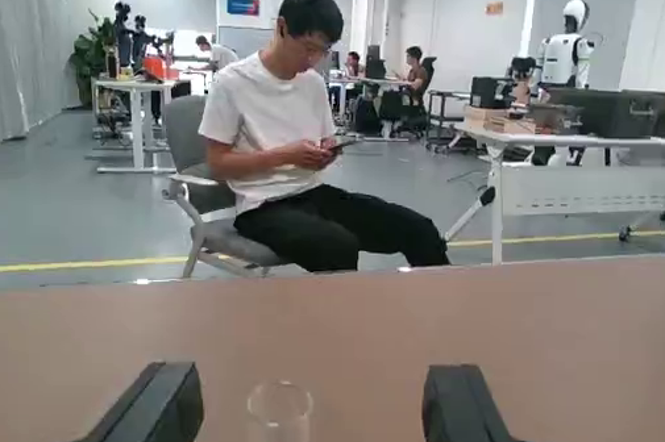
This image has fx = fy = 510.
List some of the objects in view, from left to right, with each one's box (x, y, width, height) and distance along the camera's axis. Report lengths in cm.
1. green potted plant: [70, 12, 45, 96]; 619.6 cm
2. white desk: [93, 79, 83, 95]; 444.7 cm
3. white desk: [359, 76, 52, 66]; 595.0 cm
4. black office chair: [396, 57, 41, 82]; 584.8 cm
5. cardboard box: [465, 105, 71, 29]; 242.7 cm

